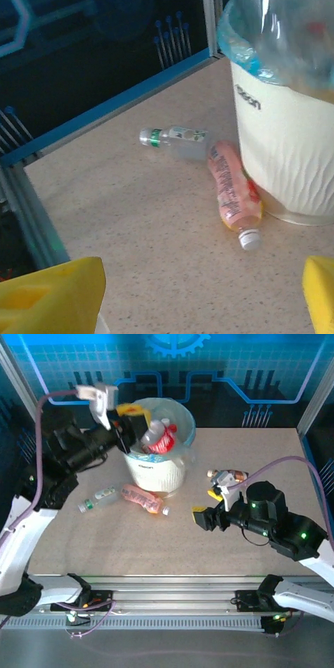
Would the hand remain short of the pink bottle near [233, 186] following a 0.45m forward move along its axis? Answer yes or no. no
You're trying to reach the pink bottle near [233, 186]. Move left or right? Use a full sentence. To line up with the pink bottle near [233, 186], the gripper must shift right.
